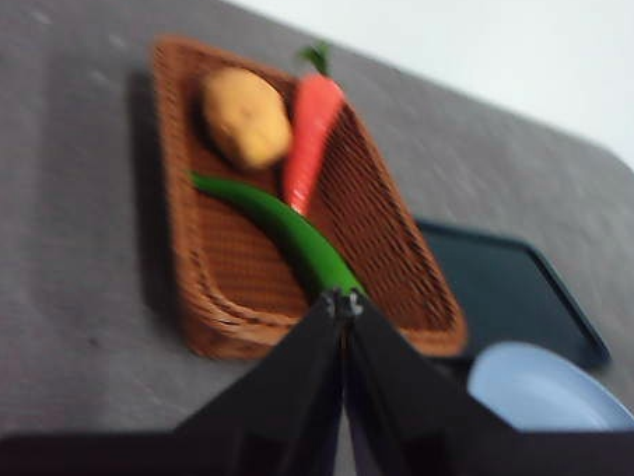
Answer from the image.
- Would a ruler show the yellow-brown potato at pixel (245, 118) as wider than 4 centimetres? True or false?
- true
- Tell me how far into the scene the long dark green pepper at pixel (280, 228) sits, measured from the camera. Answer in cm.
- Looks like 44.4 centimetres.
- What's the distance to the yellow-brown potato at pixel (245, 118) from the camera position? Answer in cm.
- About 47.3 centimetres.
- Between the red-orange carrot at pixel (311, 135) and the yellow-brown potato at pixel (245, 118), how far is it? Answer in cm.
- 6.5 centimetres
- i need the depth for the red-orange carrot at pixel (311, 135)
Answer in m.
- About 0.517 metres.
